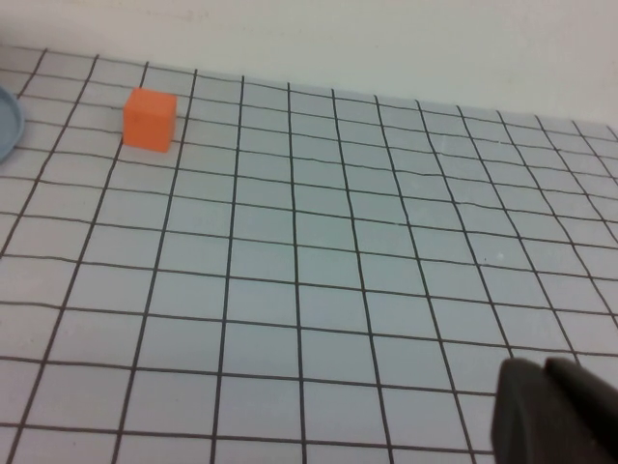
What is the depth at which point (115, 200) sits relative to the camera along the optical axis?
0.426 metres

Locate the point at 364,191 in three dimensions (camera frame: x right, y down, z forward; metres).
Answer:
(0.054, -0.040, 0.499)

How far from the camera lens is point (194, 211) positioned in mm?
435

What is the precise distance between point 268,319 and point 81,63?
0.333 meters

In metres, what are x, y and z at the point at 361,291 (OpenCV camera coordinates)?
(0.043, 0.037, 0.414)

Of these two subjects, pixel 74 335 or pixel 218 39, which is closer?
pixel 74 335

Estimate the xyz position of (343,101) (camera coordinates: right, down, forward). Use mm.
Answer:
(43, -142, 603)

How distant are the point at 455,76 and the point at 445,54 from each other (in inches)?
1.16

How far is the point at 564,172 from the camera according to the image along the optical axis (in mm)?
594

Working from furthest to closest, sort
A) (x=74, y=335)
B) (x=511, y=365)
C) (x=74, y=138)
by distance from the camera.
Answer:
1. (x=74, y=138)
2. (x=74, y=335)
3. (x=511, y=365)

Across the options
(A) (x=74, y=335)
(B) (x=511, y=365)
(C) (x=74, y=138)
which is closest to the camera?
(B) (x=511, y=365)

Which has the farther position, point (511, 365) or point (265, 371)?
point (265, 371)

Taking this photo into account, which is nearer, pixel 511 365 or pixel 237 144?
pixel 511 365

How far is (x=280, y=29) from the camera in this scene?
0.568 meters

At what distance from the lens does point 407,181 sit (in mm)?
523

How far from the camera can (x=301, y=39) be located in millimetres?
577

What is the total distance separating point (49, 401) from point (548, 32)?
21.93 inches

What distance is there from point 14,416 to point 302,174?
28.7cm

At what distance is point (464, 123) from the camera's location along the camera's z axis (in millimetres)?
623

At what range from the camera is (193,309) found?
36.9 cm

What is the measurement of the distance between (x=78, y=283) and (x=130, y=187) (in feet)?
0.335

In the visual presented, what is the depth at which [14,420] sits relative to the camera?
0.962ft
